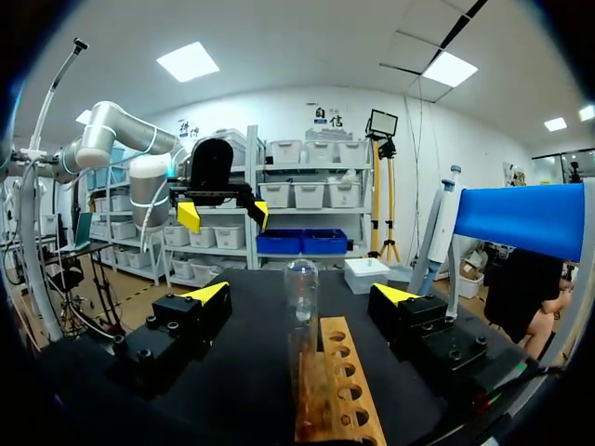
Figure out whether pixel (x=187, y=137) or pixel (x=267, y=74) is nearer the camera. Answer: pixel (x=267, y=74)
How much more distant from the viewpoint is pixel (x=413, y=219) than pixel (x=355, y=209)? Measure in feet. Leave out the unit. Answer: 1.8
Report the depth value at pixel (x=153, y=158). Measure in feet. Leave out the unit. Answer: 1.0
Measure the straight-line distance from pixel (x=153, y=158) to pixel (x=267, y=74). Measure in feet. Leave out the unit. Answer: 7.7
